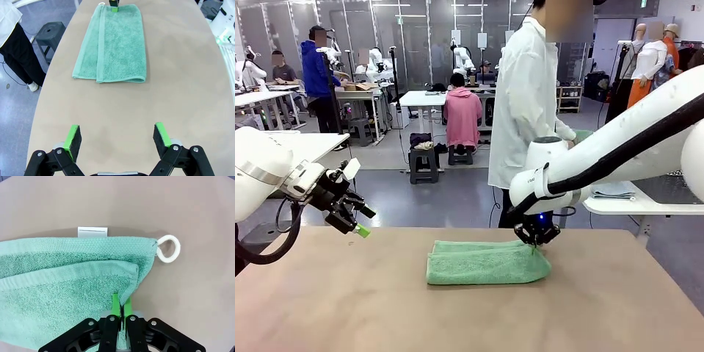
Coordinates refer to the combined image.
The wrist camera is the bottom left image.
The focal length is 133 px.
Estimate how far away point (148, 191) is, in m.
0.119
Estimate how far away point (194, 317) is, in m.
0.176
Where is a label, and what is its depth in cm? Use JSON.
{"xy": [92, 232], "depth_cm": 13.1}
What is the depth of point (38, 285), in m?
0.135
